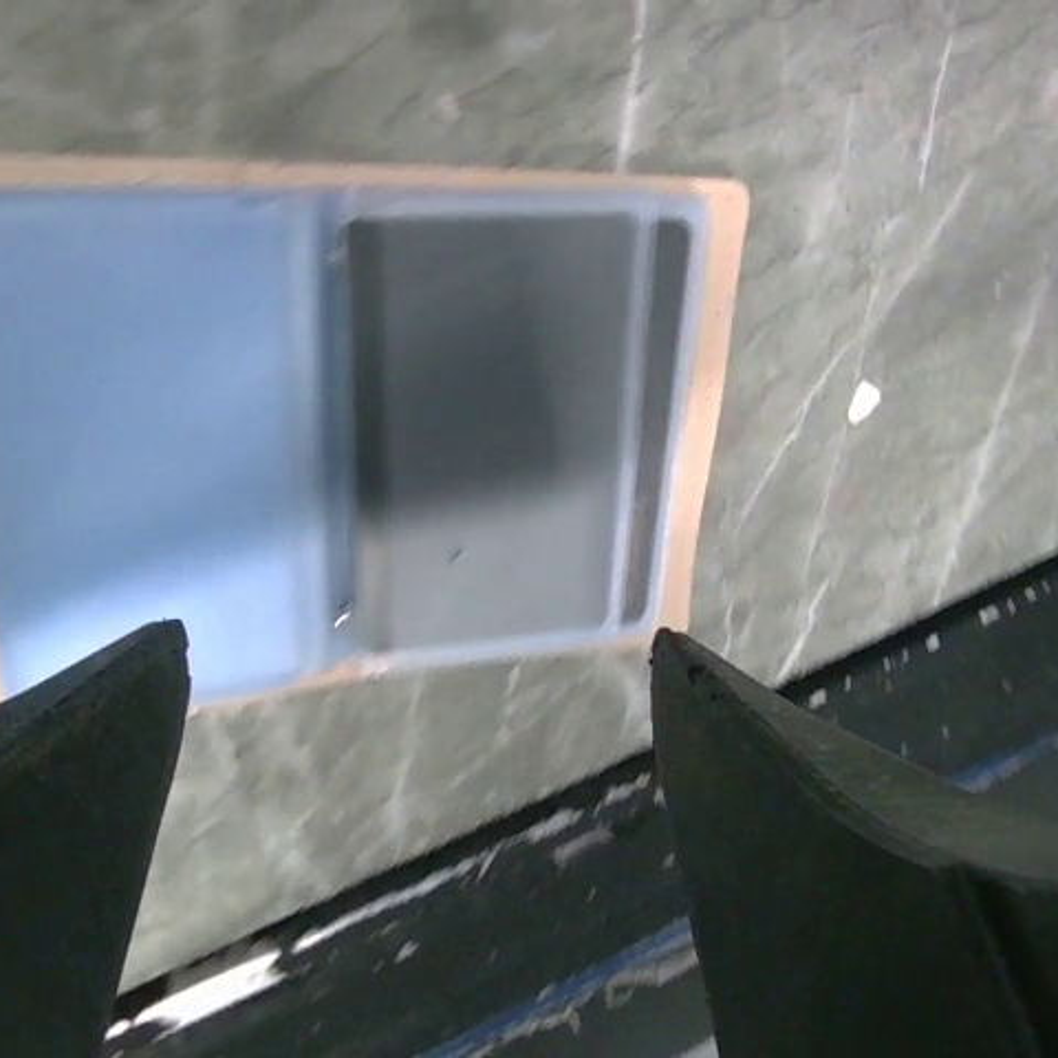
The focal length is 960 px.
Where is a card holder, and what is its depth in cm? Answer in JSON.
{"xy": [296, 419], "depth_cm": 18.2}
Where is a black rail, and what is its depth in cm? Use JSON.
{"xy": [560, 893], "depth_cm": 25.9}
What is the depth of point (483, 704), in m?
0.23
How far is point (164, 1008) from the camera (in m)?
0.23
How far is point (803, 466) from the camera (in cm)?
23.2
